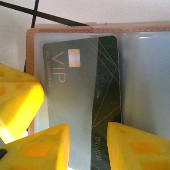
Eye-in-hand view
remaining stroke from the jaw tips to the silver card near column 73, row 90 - 0.02 metres
